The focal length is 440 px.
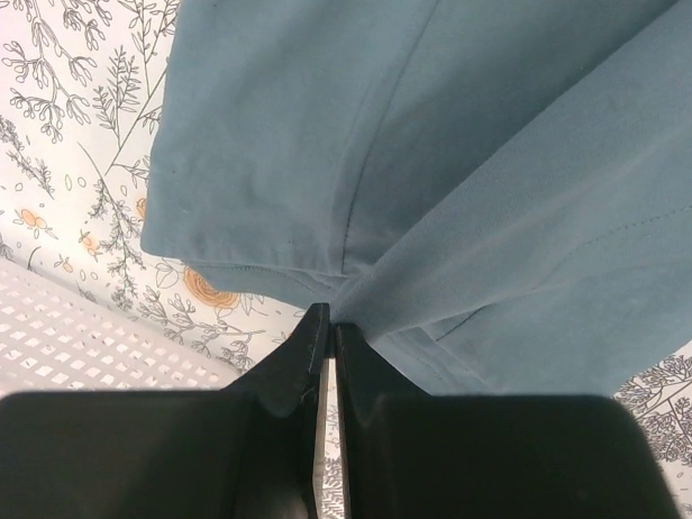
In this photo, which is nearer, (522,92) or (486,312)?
(522,92)

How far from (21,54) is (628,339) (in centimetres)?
32.6

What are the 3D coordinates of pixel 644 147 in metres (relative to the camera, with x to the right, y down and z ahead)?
(0.100, -0.037, 0.148)

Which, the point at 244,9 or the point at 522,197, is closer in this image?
the point at 522,197

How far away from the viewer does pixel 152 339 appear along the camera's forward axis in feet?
1.035

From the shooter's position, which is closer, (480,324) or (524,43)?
(524,43)

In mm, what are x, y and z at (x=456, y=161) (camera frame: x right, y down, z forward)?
(47, -42, 189)

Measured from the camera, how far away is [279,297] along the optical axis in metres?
0.257

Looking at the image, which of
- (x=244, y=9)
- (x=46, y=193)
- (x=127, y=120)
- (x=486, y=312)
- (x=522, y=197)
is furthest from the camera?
(x=46, y=193)

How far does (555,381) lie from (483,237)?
0.329 ft

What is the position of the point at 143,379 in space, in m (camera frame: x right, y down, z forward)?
(-0.134, 0.079, 0.285)

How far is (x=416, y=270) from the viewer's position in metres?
0.153

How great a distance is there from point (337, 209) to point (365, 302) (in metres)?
0.073

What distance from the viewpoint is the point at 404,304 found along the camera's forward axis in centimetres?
15.7

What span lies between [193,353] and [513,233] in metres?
0.252

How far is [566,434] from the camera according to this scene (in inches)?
1.26

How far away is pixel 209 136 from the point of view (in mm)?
203

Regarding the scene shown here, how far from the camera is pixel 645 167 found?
0.156 m

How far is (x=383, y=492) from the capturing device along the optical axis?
0.034 m

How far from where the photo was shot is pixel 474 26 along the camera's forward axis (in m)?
0.158

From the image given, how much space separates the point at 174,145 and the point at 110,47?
0.180ft

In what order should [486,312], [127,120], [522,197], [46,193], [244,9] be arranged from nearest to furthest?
[522,197], [244,9], [486,312], [127,120], [46,193]

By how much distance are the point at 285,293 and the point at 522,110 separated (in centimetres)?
15.3
